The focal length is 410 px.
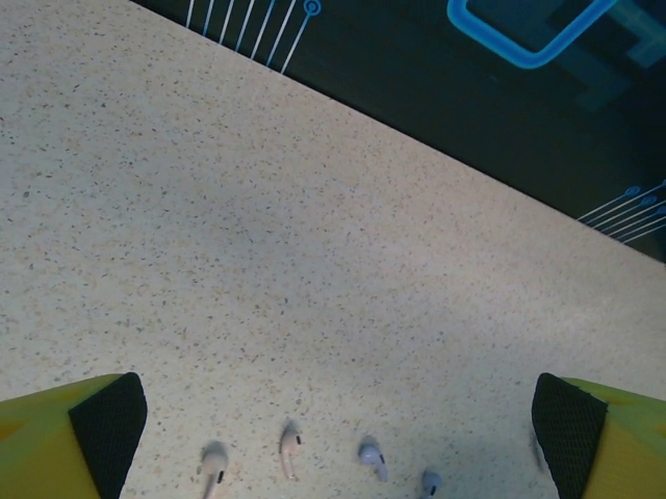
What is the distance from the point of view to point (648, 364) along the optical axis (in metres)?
0.561

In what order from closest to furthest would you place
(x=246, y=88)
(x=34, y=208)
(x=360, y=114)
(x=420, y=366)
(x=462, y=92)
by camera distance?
1. (x=34, y=208)
2. (x=420, y=366)
3. (x=246, y=88)
4. (x=462, y=92)
5. (x=360, y=114)

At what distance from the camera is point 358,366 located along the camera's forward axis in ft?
1.179

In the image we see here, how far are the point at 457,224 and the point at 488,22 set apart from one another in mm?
219

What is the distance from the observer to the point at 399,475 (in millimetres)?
334

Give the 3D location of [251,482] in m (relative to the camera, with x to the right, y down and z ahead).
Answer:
(-0.058, 0.165, 0.284)

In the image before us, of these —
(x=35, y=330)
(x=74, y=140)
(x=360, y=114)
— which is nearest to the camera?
(x=35, y=330)

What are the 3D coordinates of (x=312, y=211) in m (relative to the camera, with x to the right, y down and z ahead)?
(-0.020, -0.037, 0.407)

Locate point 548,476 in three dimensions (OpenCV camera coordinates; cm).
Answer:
(21.7, 22.9, 40.3)

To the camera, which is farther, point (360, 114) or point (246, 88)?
point (360, 114)

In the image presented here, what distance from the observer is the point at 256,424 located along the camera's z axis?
30.1 centimetres

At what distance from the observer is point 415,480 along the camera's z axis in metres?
0.339

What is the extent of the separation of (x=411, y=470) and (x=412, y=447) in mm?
18

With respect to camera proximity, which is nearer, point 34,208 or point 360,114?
point 34,208

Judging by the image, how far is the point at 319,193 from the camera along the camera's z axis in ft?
1.379

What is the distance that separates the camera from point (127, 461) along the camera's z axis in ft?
0.301

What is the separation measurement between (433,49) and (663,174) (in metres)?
0.368

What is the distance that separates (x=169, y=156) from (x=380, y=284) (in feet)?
0.761

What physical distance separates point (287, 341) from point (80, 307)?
15.5cm

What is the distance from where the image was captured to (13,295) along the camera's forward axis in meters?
0.266

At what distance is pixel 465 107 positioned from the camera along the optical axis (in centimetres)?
48.5

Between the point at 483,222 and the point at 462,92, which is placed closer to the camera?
the point at 462,92

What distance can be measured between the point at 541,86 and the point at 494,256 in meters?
0.202
